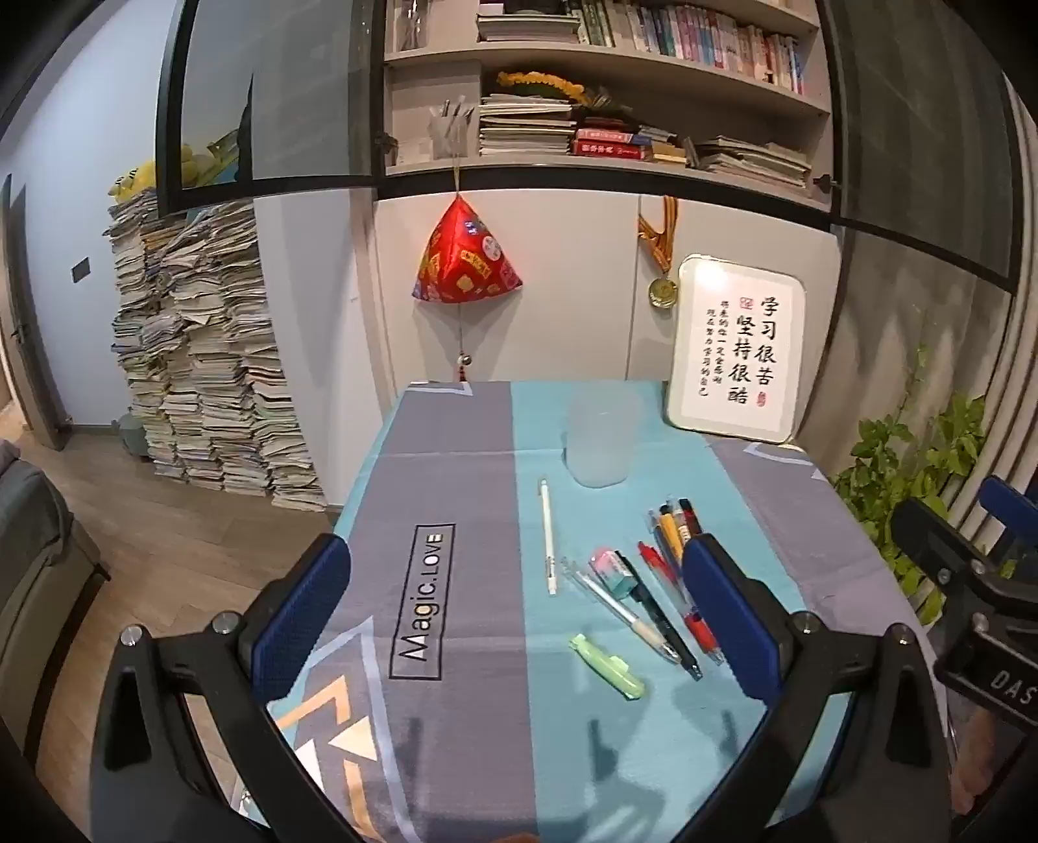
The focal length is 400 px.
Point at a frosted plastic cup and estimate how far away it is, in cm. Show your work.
Location: (599, 438)
Opposite edges: (565, 429), (637, 438)
Size in pixels = sqrt((637 - 565)**2 + (438 - 429)**2) = 73 px
Real size ~ 7.7 cm
Depth = focal length * real size / size in pixels = 400 * 7.7 / 73 = 42.2 cm
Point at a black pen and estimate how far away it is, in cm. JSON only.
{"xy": [659, 613], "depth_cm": 28.0}
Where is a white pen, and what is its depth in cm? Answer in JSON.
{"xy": [549, 538], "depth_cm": 35.7}
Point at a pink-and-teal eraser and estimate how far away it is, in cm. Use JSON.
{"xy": [615, 571], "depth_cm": 30.7}
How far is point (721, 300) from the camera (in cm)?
47.7
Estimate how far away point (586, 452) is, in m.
0.404
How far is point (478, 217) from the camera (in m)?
0.648
